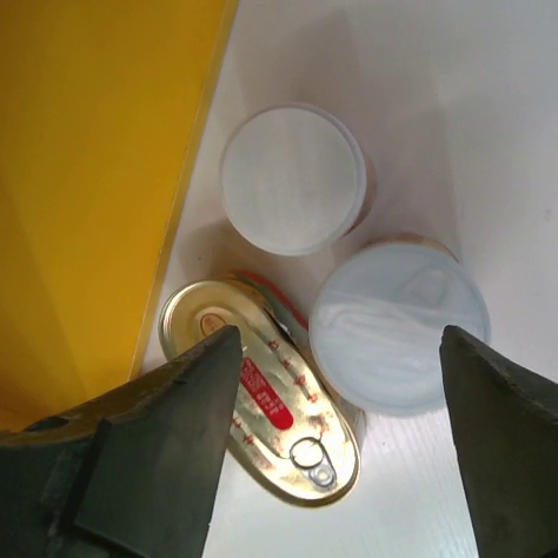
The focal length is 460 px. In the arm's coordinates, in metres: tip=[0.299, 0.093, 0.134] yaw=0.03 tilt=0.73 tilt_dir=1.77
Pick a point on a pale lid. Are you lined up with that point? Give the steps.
Pale lid: pixel (384, 309)
Spot straight below the gripper: (355, 304)
Gap right in the picture ≈ 0.012 m
Gap up in the picture ≈ -0.001 m
Picture right, in the arm's axes = (cos(yaw), sin(yaw)) = (cos(0.03), sin(0.03)) = (1.000, 0.030)
Picture up, in the arm's axes = (-sin(yaw), cos(yaw)) = (-0.030, 1.000)
Move = gap right · picture right + gap up · picture up = 0.012 · (1.000, 0.030) + (-0.001) · (-0.030, 1.000) = (0.012, -0.001) m
Target = tip + move = (0.299, 0.093) + (0.012, -0.001) = (0.311, 0.092) m
Length of the move = √(0.012² + (-0.001)²) = 0.012 m
Lined up (within 0.02 m)? 0.012 < 0.02, so yes
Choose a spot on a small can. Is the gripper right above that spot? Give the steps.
Small can: pixel (292, 438)
Spot straight below the gripper: (355, 304)
Gap right in the picture ≈ -0.041 m
Gap up in the picture ≈ -0.091 m
Picture right, in the arm's axes = (cos(yaw), sin(yaw)) = (cos(0.03), sin(0.03)) = (1.000, 0.030)
Picture up, in the arm's axes = (-sin(yaw), cos(yaw)) = (-0.030, 1.000)
Move = gap right · picture right + gap up · picture up = -0.041 · (1.000, 0.030) + (-0.091) · (-0.030, 1.000) = (-0.038, -0.092) m
Target = tip + move = (0.299, 0.093) + (-0.038, -0.092) = (0.261, 0.001) m
Length of the move = √((-0.038)² + (-0.092)²) = 0.100 m
Lined up (within 0.02 m)? 0.100 ≥ 0.02, so no
